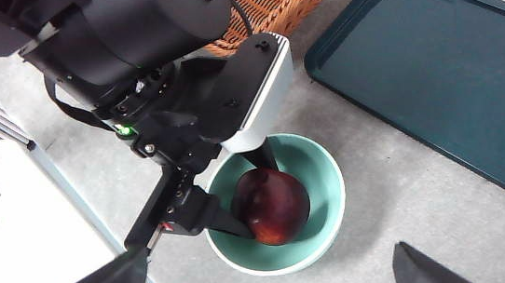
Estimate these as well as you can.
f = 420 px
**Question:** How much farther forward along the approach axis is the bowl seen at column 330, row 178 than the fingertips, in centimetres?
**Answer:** ~21.7 cm.

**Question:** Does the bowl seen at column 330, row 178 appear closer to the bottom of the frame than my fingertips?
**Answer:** No.

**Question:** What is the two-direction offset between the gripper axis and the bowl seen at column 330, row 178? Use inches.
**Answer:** 2.0 in right and 2.9 in down.

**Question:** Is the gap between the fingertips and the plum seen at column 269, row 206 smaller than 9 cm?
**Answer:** No.

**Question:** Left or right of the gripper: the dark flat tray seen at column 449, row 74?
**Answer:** Right.

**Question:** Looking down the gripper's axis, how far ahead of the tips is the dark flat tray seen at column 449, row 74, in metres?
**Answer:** ~0.290 m.

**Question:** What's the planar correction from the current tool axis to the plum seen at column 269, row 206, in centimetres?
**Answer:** 0.1 cm left and 8.1 cm down.

